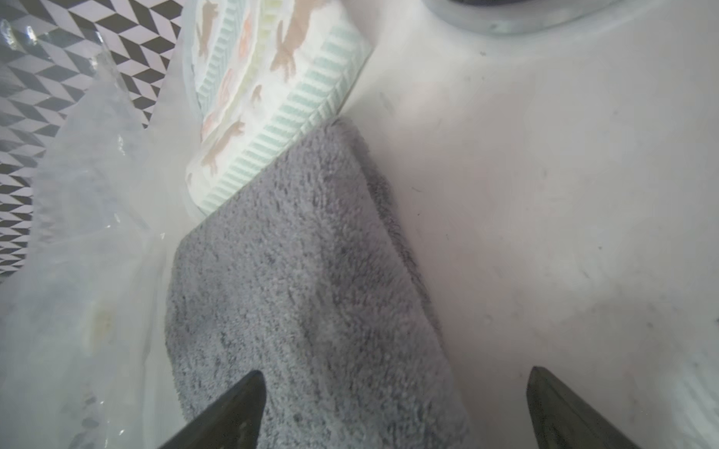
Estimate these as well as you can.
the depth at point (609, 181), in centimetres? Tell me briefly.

8.9 centimeters from the camera.

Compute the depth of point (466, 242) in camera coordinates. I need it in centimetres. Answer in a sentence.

Its depth is about 11.5 centimeters.

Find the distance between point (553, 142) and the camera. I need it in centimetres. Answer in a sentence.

Its depth is about 9.8 centimeters.

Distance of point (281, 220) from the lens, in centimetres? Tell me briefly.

12.6 centimeters.

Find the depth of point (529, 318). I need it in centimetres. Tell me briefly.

9.9 centimeters or so.

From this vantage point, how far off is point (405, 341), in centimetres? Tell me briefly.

9.5 centimeters.

